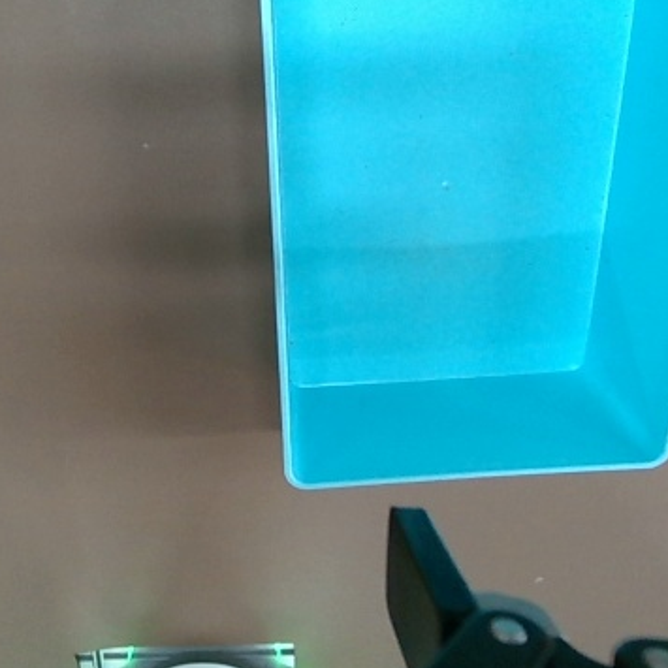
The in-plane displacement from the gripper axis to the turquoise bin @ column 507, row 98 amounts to 19.0 centimeters right and 12.7 centimeters up.
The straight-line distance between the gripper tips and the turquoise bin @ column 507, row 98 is 38.5 centimeters.
